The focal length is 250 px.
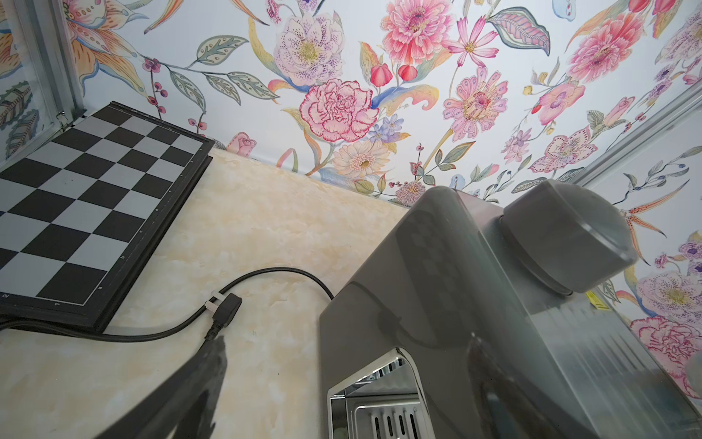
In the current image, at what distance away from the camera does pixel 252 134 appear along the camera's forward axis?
513 millimetres

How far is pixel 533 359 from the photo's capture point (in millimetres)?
116

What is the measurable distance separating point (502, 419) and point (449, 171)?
0.645 m

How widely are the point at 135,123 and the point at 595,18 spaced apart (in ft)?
2.690

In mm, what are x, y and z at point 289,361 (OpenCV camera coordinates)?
(-74, 176, 313)

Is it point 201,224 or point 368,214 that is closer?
point 201,224

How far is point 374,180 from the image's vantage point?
2.113ft

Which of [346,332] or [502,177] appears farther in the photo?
[502,177]

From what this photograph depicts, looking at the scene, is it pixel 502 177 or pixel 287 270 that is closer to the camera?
pixel 287 270

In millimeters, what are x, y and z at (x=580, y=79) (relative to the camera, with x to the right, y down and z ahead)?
(507, -274, 533)

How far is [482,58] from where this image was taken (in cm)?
47.1

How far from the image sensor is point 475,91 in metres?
0.516

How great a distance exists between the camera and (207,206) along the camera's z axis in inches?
15.81

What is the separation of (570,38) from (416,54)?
0.305m

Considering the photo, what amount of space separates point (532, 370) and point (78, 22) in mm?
625

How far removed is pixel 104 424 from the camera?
8.54 inches

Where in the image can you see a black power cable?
(224, 311)

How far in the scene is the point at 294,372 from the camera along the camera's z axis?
30.9cm
